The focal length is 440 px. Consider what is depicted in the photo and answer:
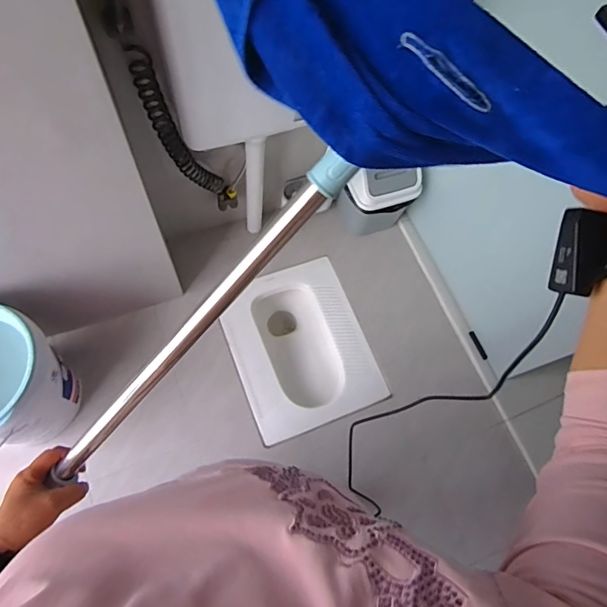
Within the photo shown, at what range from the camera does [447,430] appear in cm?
136.8

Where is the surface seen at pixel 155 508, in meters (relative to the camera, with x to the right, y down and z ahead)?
(-0.097, 0.135, 0.291)

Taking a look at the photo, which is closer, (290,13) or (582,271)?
(290,13)

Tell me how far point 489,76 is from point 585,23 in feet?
2.366

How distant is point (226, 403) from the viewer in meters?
1.340

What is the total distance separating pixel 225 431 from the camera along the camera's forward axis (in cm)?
131.9

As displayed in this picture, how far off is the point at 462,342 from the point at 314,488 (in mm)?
1220

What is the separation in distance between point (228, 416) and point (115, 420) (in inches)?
35.73

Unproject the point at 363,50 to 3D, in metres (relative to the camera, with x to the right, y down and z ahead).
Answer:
(0.038, -0.159, 0.279)

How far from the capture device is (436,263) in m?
1.520

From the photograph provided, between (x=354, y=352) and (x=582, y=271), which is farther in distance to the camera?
(x=354, y=352)

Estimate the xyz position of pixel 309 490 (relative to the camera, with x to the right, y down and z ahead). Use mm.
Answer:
(4, 124, 294)

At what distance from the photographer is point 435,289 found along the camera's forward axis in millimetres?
1518

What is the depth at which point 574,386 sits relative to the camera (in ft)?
1.198

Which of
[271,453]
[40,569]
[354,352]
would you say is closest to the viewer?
[40,569]

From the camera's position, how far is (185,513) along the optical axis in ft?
0.925

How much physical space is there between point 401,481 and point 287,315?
66.8 cm

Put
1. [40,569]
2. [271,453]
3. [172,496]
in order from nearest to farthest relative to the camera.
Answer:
1. [40,569]
2. [172,496]
3. [271,453]

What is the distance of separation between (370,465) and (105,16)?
136.3cm

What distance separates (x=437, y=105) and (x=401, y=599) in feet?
0.930

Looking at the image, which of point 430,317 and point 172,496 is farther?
point 430,317

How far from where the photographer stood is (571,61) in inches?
32.13

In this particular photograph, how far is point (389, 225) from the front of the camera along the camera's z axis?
1.563 meters
